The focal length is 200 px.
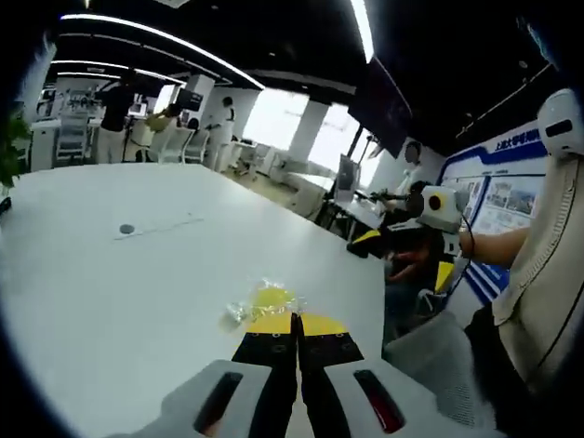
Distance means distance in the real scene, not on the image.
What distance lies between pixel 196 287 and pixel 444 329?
0.46m

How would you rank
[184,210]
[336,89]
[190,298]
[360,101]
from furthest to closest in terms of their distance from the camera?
1. [336,89]
2. [360,101]
3. [184,210]
4. [190,298]

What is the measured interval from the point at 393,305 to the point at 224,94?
7123 mm

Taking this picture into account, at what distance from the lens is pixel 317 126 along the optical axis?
15.496ft

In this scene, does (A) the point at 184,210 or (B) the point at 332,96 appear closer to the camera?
(A) the point at 184,210

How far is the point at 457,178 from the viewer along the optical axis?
2590mm

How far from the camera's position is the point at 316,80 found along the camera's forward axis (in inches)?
144.83

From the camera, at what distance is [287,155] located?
5039 millimetres

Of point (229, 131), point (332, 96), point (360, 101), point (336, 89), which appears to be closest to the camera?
point (360, 101)

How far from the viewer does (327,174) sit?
4.70 meters

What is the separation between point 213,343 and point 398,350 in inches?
13.20

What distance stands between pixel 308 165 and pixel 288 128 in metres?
1.25

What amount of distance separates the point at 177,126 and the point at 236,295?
2.44 metres

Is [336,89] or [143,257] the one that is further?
[336,89]

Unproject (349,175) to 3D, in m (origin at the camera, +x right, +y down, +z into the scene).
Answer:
(0.320, -0.246, 1.057)

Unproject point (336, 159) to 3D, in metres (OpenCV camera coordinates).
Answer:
(1.099, -1.491, 4.690)

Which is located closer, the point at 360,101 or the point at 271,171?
the point at 360,101

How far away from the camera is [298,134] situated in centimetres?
489.3

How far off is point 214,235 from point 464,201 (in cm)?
55.0

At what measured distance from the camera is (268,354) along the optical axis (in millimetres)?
62

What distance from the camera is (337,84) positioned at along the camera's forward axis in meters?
3.53

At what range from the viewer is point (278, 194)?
4.28m

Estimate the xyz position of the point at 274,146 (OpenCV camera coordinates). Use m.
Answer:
(-0.476, -1.980, 5.121)
